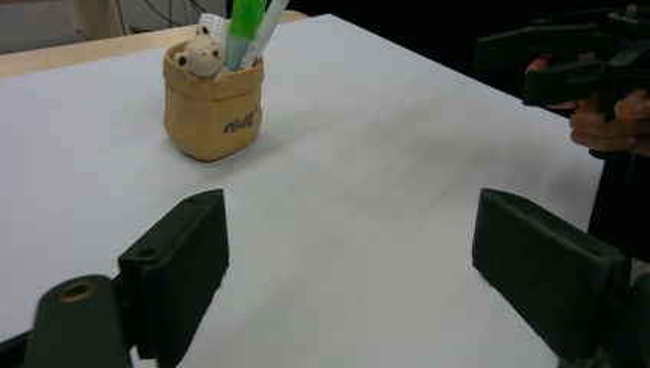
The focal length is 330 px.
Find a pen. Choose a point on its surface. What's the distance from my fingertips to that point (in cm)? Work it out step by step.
Where the fingertips would meet: at (353, 206), depth: about 11.4 cm
Pen: at (252, 19), depth: about 25.6 cm
Forward = object depth - fingertip depth = 25.6 - 11.4 = 14.2 cm
Right of the fingertips: about -6.6 cm
Down from the fingertips: about -13.5 cm
Total distance = sqrt(forward^2 + right^2 + down^2) = sqrt(14.2^2 + (-6.6)^2 + (-13.5)^2) = 20.7 cm
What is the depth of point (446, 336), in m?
0.21
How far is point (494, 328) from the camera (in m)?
0.22
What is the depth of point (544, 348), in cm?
21.5
